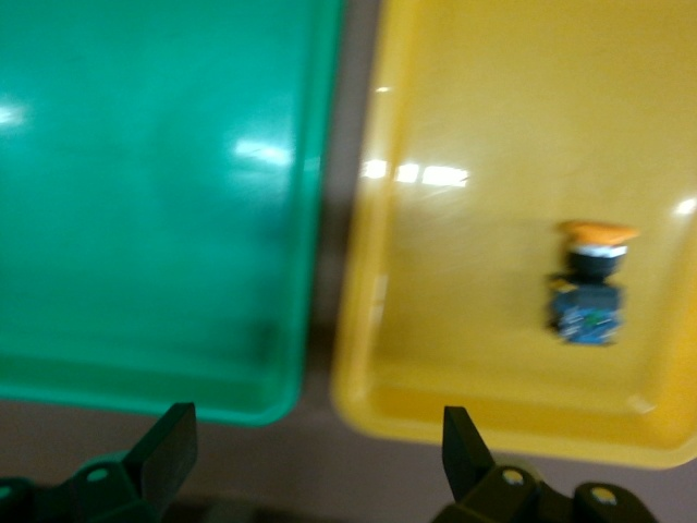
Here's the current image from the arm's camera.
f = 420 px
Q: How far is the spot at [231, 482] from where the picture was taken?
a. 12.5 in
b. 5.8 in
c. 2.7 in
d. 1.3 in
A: a. 12.5 in
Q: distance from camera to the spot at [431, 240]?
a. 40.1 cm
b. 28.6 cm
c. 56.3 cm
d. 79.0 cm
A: b. 28.6 cm
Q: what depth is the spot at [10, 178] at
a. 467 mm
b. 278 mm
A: b. 278 mm
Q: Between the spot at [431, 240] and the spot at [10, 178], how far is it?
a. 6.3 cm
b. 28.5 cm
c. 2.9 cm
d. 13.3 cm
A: b. 28.5 cm
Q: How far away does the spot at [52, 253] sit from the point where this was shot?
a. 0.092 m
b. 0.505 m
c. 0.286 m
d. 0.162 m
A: c. 0.286 m
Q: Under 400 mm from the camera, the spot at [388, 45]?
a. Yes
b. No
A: a. Yes
